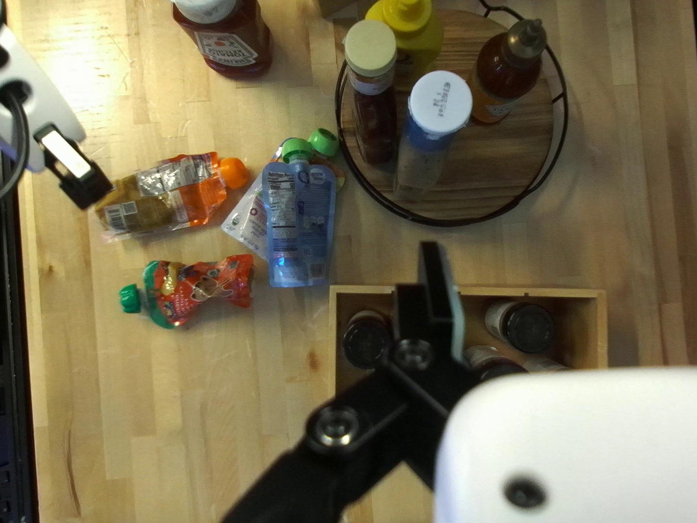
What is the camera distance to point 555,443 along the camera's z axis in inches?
2.99

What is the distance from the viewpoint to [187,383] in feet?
1.856

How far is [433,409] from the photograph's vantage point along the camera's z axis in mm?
102

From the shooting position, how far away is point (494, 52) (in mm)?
410

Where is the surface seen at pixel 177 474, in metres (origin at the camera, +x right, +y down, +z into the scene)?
(-0.183, 0.230, 0.566)

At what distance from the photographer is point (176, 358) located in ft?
1.857

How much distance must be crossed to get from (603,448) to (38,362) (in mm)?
624

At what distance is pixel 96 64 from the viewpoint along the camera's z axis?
0.571 m

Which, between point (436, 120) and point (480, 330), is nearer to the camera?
point (436, 120)

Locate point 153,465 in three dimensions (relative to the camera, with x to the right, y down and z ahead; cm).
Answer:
(-20.9, 22.0, 56.7)

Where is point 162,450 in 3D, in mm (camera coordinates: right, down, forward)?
(-199, 204, 566)

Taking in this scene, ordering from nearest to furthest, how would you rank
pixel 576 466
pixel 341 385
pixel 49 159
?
pixel 576 466 → pixel 49 159 → pixel 341 385

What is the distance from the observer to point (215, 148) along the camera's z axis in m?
0.566

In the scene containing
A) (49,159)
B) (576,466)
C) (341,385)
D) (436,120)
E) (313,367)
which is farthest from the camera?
(313,367)

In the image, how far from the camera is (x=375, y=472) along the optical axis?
0.109 m

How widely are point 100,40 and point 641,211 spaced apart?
0.628 meters

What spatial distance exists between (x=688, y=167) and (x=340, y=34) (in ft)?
1.374

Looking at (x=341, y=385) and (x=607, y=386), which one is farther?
(x=341, y=385)

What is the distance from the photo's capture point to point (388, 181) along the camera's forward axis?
54.1cm

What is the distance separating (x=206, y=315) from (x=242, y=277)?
8.0cm

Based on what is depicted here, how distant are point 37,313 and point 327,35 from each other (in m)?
0.437

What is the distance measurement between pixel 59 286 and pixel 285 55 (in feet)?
1.153

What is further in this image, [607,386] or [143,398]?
[143,398]
